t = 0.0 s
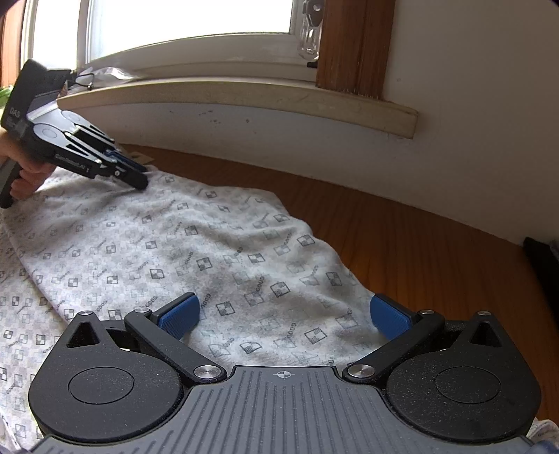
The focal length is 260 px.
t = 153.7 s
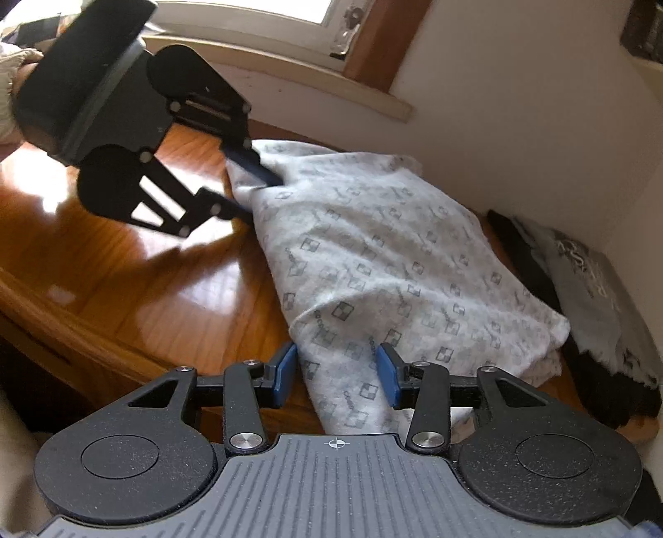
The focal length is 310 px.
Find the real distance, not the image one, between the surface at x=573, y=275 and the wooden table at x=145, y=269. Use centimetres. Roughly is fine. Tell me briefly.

About 50 cm, straight-line.

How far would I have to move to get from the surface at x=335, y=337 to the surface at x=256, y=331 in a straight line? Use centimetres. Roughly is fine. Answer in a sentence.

My estimate is 5 cm.

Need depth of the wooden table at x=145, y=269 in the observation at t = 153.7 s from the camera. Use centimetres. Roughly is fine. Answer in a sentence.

It's 18 cm away.

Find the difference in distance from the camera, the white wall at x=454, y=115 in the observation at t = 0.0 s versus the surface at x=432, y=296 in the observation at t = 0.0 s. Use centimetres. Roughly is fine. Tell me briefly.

Something like 3 cm.

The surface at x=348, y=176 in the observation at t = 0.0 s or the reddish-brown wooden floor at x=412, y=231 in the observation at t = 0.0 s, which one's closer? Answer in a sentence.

The reddish-brown wooden floor at x=412, y=231 in the observation at t = 0.0 s sits closer.

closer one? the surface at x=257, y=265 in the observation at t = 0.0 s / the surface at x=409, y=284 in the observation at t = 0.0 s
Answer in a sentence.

The surface at x=257, y=265 in the observation at t = 0.0 s is closest.

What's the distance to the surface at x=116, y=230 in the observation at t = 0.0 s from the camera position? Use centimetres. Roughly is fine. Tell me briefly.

About 19 cm.

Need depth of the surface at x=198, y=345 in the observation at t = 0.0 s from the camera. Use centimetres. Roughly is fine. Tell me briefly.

About 10 cm.

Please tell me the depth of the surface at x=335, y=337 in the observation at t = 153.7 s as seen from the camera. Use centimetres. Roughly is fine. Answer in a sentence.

The depth is 16 cm.

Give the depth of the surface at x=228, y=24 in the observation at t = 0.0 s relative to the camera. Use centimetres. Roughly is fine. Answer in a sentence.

The surface at x=228, y=24 in the observation at t = 0.0 s sits about 33 cm away.

